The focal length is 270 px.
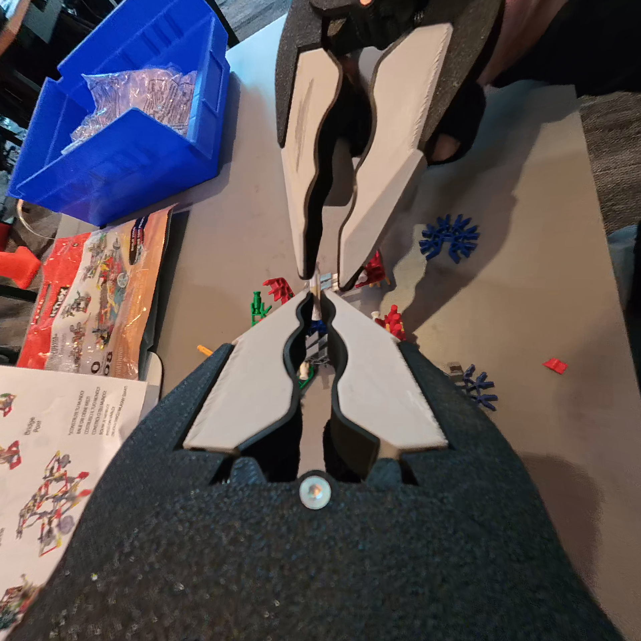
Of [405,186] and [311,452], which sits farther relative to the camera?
[311,452]

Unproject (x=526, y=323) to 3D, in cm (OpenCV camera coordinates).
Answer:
(12.7, 0.2, 16.6)

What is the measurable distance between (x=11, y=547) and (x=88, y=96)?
1.930ft

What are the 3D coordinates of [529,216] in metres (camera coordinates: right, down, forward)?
(0.139, -0.069, 0.178)

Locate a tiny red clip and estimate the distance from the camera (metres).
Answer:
(555, 366), 0.153 metres

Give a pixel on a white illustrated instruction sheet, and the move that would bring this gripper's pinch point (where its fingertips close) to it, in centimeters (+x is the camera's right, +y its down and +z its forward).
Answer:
(52, 451), offset (-15.6, 9.1, 0.5)

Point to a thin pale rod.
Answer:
(314, 307)

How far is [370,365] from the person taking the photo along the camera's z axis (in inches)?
3.37

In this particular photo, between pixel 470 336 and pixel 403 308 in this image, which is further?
pixel 403 308

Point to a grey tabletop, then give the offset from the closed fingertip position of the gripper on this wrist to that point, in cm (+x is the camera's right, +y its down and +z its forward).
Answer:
[520,347], offset (12.2, 3.2, 1.3)

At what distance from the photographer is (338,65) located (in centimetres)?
11.6

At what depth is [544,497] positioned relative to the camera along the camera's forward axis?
14.4 cm

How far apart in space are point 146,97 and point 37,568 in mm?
479

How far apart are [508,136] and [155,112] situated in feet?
1.276

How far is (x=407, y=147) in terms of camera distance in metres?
0.104

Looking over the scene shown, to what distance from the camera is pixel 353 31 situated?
11.7 centimetres

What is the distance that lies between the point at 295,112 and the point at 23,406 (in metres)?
0.220

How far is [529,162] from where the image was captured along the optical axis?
0.610 ft

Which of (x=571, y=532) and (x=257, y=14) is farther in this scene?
(x=257, y=14)

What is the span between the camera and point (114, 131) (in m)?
0.264

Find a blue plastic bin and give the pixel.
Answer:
(114, 166)

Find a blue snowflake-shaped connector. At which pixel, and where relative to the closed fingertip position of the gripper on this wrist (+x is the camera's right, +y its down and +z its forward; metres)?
(449, 239), offset (0.092, -0.042, 0.041)

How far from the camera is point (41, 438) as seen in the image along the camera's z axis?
0.510ft
